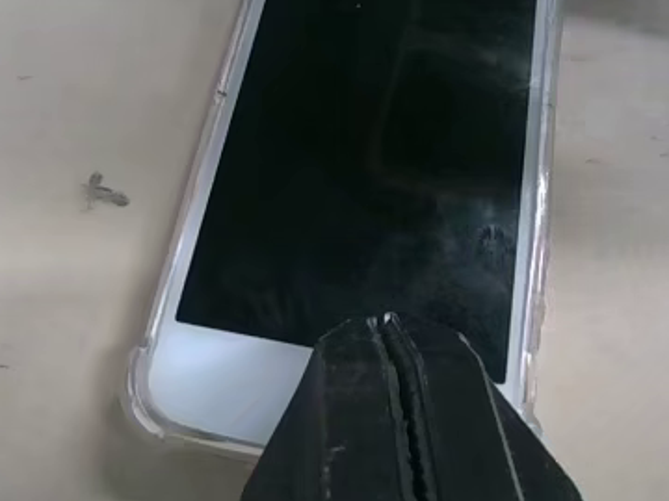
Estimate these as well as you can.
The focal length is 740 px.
[request] Tell me the distance from the viewpoint to the white smartphone at (367, 164). Reply in plain English.
[reply] In this image, the depth of the white smartphone at (367, 164) is roughly 12.0 cm.
[request] Is the surface at (459, 475) nearer the camera than the surface at (582, 281) is?
[reply] yes
[request] Tell which is farther away: the surface at (283, 457) or the surface at (177, 205). Reply in plain English.
[reply] From the camera's viewpoint, the farther of the surface at (283, 457) and the surface at (177, 205) is the surface at (177, 205).
[request] What distance is the surface at (541, 405) from the camera at? Reply in plain English.
[reply] Seen from the camera, the surface at (541, 405) lies at a depth of 10.8 cm.
